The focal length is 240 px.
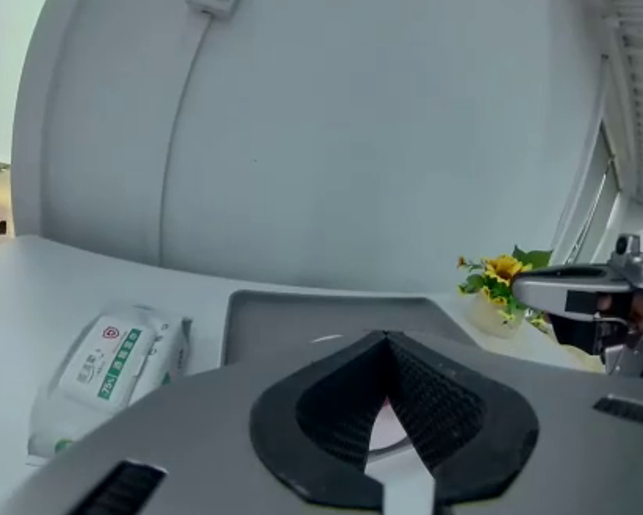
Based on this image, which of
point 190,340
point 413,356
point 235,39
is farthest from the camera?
point 235,39

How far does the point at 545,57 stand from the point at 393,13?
75.5 centimetres

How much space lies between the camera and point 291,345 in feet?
1.025

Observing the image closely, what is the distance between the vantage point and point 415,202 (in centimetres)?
60.1

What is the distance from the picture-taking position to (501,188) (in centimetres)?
68.5

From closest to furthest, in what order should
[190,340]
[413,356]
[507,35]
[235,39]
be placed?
[413,356] → [190,340] → [235,39] → [507,35]

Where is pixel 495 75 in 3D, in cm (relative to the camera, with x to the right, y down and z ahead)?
(50.9, -55.3, 46.0)

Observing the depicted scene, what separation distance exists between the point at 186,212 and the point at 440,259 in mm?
736

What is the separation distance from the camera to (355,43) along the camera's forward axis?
1.216ft

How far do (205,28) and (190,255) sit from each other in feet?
1.464

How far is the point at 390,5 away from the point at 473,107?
0.370 meters

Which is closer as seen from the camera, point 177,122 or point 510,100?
point 177,122

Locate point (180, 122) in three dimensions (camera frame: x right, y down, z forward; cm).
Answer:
(-27.4, -23.5, 38.2)

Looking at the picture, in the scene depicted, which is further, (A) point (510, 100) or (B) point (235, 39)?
(A) point (510, 100)

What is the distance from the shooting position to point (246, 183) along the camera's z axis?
0.469 meters

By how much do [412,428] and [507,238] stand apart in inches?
43.32

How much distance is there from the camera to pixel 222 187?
0.461m

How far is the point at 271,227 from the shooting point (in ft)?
1.726

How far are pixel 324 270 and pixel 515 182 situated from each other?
2.683 ft

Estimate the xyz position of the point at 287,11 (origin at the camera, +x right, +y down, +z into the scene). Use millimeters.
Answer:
(-96, -457, 316)

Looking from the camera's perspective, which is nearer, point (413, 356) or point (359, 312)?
point (413, 356)

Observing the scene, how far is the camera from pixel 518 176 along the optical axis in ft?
2.263

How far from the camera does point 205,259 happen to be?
1.697 feet
